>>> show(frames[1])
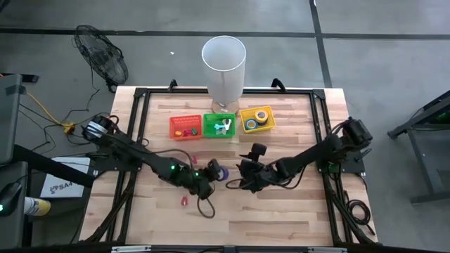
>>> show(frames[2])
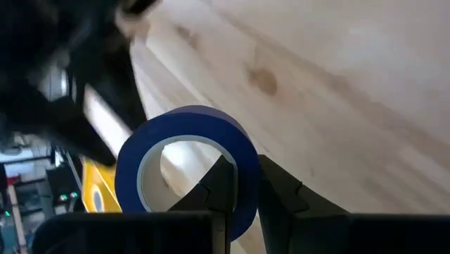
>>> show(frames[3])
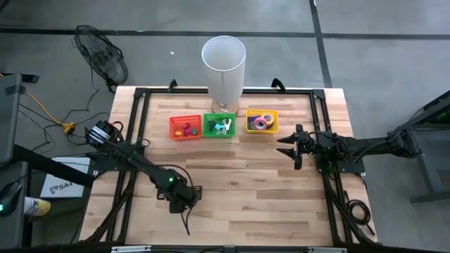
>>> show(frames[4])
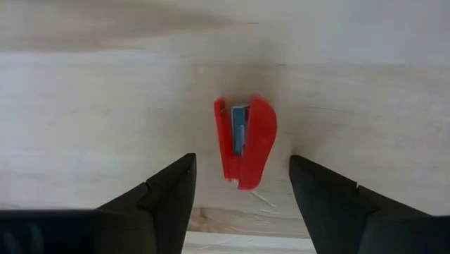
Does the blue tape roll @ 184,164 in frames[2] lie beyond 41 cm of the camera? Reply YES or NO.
NO
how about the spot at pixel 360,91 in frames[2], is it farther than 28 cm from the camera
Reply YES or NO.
NO
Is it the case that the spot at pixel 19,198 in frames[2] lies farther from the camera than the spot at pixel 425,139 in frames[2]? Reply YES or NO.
YES
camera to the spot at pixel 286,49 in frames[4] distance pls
approximately 8.9 cm
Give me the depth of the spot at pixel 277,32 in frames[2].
approximately 17.8 cm
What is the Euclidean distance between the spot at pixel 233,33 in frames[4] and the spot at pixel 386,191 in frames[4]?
approximately 9.4 cm
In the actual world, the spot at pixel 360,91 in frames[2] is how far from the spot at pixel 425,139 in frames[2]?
approximately 4.3 cm
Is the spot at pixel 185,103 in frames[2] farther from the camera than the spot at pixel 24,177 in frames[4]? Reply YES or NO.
YES
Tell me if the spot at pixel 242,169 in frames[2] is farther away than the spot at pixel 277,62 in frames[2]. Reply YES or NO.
NO
